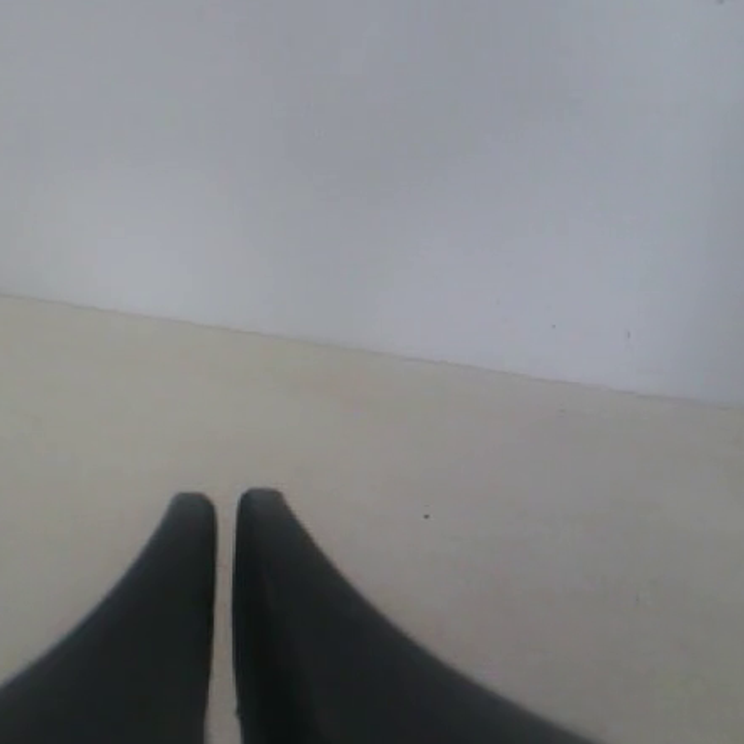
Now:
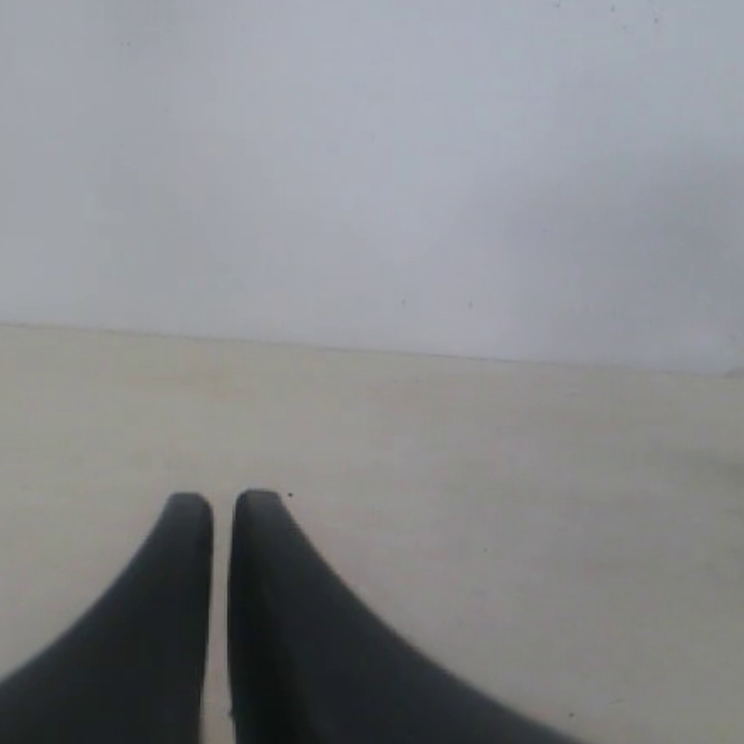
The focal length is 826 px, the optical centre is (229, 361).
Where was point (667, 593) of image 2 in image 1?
out of view
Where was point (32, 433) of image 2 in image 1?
[167, 427]
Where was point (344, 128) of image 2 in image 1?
[507, 146]
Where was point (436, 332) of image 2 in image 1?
[584, 364]
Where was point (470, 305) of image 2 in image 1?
[625, 339]
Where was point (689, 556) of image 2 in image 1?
out of view
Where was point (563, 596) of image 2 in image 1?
[716, 658]
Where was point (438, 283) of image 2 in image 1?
[592, 313]
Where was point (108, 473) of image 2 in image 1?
[239, 474]
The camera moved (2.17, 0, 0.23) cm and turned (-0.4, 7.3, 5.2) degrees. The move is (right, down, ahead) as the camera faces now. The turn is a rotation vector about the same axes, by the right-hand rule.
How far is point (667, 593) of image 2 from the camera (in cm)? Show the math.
Match in image 1: out of view, so can't triangulate
Estimated depth: about 43.2 cm
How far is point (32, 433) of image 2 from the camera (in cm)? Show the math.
Match in image 1: (167, 427)
Lens distortion: small
Without the rotation = (167, 427) rotated by (0.4, -7.3, -5.2) degrees = (66, 433)
Disparity in x = 66 - 32 = 34 px
Pixels from centre = 66 - 229 = -163 px
Depth = (focal length * move right - pixels from centre * move ahead) / disparity = (826 * 2.17 - (-163) * 0.23) / 34 = (1792.42 - (-37.49)) / 34 = 1829.91 / 34 = 53.8 cm
